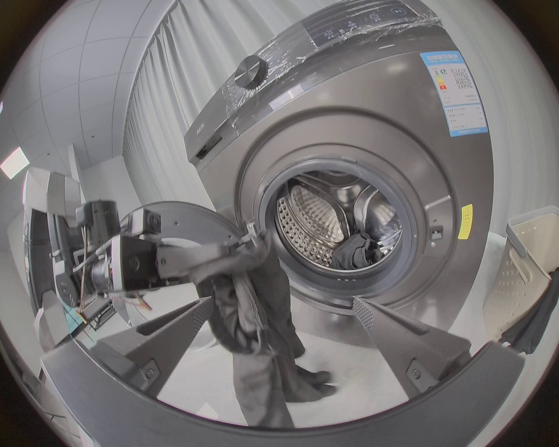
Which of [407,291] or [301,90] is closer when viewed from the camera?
[301,90]

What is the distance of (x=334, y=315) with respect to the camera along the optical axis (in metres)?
0.42

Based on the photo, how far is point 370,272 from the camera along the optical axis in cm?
32.8

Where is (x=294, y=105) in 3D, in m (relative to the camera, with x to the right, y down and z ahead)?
(0.021, -0.169, 0.184)

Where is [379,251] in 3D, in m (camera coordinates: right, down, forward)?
(0.319, 0.089, 0.429)

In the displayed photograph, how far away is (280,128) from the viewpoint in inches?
8.65

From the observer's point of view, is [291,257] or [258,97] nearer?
[258,97]

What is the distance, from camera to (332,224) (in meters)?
0.57

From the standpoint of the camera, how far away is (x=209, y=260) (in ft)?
0.40

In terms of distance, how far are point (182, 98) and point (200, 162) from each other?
115.5 cm

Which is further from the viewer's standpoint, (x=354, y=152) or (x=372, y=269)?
(x=372, y=269)

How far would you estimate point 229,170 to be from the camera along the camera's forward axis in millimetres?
318

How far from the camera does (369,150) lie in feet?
0.58

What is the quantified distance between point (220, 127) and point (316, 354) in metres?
0.75

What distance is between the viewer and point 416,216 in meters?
0.17

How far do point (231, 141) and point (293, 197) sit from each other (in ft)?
1.29

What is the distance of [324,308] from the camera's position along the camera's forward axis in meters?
0.39

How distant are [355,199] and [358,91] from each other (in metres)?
0.38

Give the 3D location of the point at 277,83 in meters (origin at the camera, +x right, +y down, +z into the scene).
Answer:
(-0.004, -0.205, 0.173)

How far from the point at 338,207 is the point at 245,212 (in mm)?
330

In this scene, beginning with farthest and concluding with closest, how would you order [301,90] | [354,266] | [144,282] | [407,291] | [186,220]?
[354,266] > [186,220] > [407,291] > [301,90] > [144,282]

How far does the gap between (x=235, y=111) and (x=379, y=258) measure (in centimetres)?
51.0

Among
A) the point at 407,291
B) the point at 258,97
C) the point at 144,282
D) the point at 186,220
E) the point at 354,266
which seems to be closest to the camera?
the point at 144,282
